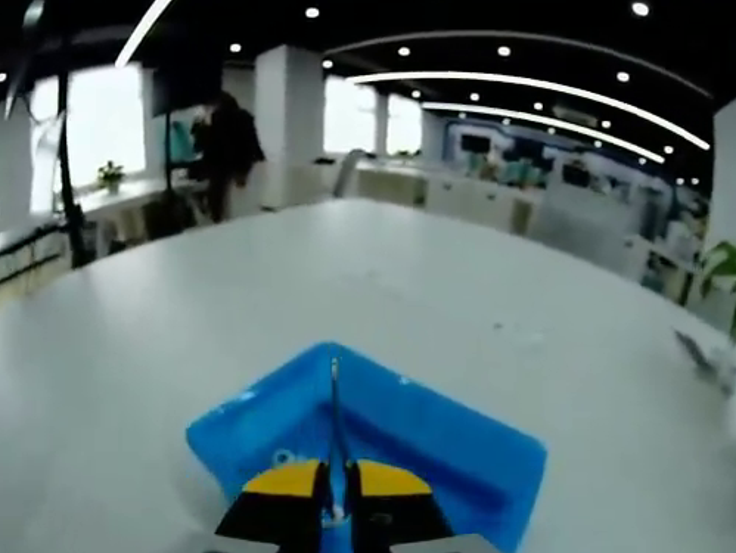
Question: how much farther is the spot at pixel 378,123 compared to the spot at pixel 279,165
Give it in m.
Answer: 1.60 meters.

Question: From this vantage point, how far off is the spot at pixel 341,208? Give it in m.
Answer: 0.93 meters.

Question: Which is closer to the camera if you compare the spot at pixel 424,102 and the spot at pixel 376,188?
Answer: The spot at pixel 376,188.

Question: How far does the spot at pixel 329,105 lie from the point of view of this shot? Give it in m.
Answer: 4.66 meters.

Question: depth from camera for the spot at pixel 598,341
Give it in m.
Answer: 0.35 meters.

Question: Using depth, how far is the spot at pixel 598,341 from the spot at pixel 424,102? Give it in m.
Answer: 6.20 meters.

